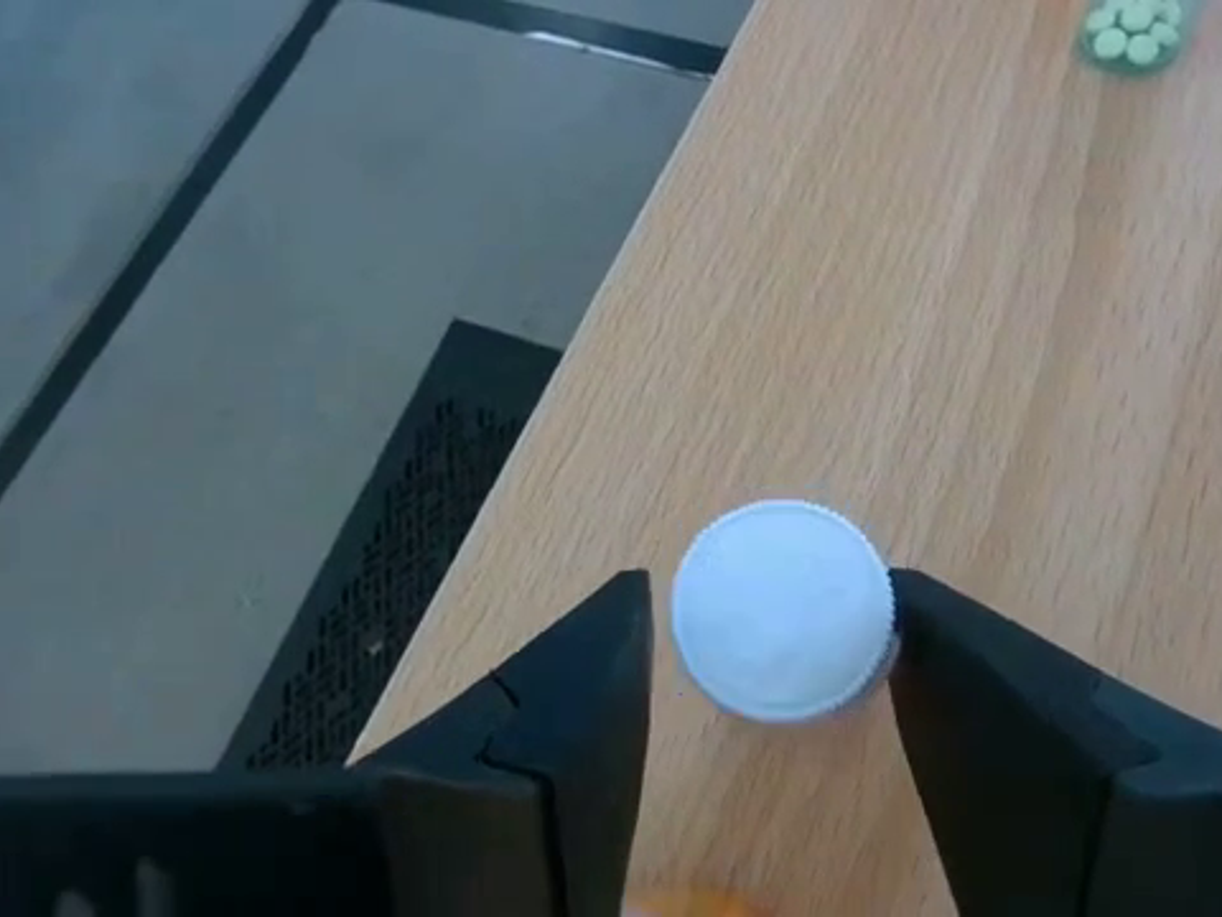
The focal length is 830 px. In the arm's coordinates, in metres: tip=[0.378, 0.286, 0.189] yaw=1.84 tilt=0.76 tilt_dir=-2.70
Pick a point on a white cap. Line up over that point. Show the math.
White cap: at (777, 607)
Going straight down, the gripper lands at: (766, 610)
Offset right in the picture ≈ 0.002 m
Offset up in the picture ≈ -0.004 m
Picture right, in the arm's axes = (cos(yaw), sin(yaw)) = (cos(1.84), sin(1.84)) = (-0.266, 0.964)
Picture up, in the arm's axes = (-sin(yaw), cos(yaw)) = (-0.964, -0.266)
Move = offset right × picture right + offset up × picture up = 0.002 × (-0.266, 0.964) + (-0.004) × (-0.964, -0.266) = (0.003, 0.003) m
New position = tip + move = (0.378, 0.286) + (0.003, 0.003) = (0.381, 0.289) m
Distance to move = √(0.003² + 0.003²) = 0.004 m
Lined up to begin with (within 0.02 m)? 0.004 < 0.02, so yes
